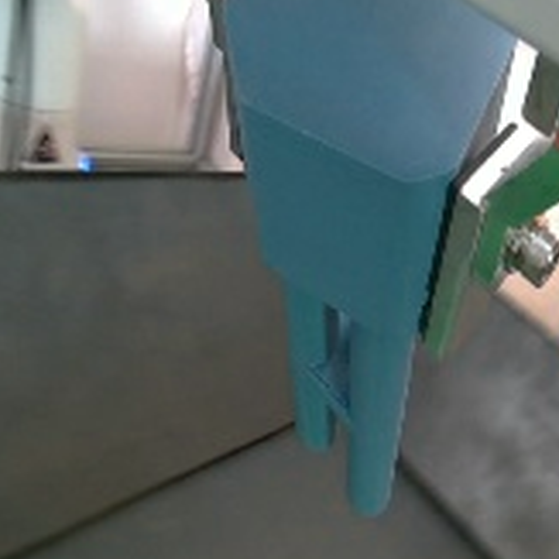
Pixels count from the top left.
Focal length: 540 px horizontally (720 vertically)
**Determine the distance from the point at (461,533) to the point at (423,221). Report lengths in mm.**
About 528 millimeters apart.

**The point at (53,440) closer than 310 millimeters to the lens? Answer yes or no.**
No

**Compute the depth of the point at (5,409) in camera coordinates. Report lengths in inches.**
The depth is 15.6 inches.

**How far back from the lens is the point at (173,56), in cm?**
Depth: 109.8 centimeters.

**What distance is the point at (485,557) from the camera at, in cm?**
Around 54.7 centimeters.

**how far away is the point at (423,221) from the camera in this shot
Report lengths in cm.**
11.3 centimeters.

